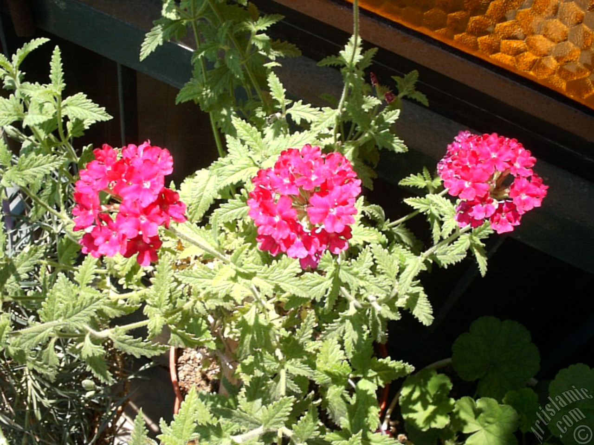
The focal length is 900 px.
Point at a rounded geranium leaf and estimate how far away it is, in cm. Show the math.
Location: (495, 356)
Opposite edges: (452, 348), (539, 364)
Apparent size = √((539 - 452)² + (364 - 348)²) = 88 px
Physical size ≈ 5.8 cm
Depth = focal length · physical size / apparent size = 900 · 5.8 / 88 = 59.3 cm
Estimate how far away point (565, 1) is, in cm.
54.8
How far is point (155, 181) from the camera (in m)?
0.44
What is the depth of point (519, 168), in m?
0.48
